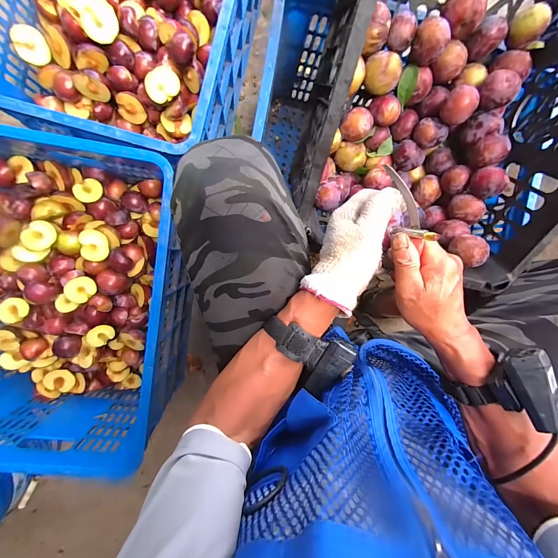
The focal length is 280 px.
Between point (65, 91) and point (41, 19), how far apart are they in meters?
0.123

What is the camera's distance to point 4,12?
45.5cm

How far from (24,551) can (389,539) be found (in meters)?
1.075

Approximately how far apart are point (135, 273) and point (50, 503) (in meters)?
0.702

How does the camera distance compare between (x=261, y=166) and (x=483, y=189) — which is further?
(x=483, y=189)

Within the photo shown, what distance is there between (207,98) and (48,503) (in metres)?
1.047

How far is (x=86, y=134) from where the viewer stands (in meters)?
0.423

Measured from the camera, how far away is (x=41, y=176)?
0.503 m

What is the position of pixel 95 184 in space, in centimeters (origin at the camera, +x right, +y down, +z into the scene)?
(-35.6, -18.4, 53.5)

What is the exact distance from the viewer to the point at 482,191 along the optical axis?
0.444 metres

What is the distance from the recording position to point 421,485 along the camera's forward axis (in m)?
0.211

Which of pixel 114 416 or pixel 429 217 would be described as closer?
pixel 429 217

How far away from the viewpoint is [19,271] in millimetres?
504

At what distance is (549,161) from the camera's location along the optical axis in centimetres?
39.1

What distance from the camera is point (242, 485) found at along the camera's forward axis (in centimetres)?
25.5

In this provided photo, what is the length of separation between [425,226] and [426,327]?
0.941ft

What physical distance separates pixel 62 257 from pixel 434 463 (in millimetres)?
647

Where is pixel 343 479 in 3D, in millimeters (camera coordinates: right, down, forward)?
(46, 144, 198)

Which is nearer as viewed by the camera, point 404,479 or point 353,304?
point 404,479

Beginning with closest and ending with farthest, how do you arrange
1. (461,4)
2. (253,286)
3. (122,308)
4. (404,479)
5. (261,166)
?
(404,479) < (261,166) < (253,286) < (461,4) < (122,308)

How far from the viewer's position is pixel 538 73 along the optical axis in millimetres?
428

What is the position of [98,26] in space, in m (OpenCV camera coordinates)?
(-0.310, -0.432, 0.472)

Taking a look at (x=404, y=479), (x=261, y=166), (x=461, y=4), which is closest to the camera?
(x=404, y=479)
